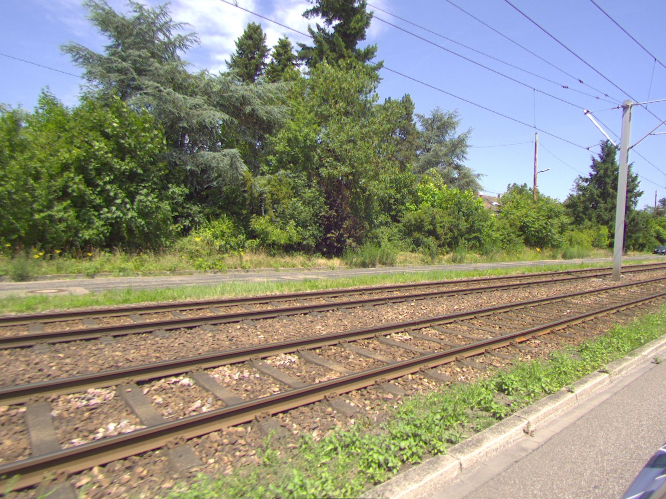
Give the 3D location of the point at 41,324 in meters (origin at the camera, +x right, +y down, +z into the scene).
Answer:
(-4.56, 1.12, 6.57)

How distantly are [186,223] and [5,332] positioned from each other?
463 inches

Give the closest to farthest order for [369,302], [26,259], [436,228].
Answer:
[369,302] → [26,259] → [436,228]

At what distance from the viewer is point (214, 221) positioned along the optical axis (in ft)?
59.2

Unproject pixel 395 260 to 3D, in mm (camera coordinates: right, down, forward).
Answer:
(3438, 606, 22782)

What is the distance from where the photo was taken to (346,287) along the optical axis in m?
11.9

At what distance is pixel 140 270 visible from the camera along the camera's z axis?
1467 centimetres

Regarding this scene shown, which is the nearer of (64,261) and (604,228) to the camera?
(64,261)

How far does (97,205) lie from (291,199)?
27.5 ft

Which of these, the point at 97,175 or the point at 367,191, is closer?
the point at 97,175

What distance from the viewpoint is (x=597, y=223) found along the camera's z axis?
5033 centimetres

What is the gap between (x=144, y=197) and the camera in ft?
48.4

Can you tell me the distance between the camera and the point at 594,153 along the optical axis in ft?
187

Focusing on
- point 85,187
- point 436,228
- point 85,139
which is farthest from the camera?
point 436,228

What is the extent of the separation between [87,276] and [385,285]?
9566 millimetres

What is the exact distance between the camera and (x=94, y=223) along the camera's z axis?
1441cm

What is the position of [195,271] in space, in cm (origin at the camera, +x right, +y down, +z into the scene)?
(-524, 82, 1583)

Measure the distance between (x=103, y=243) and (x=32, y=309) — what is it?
8.26m

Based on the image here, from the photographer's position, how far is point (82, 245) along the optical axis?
53.2 feet

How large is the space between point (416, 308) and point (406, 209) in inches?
924

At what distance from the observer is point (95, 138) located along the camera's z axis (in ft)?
47.5

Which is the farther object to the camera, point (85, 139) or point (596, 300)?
point (85, 139)

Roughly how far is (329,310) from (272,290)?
104 inches
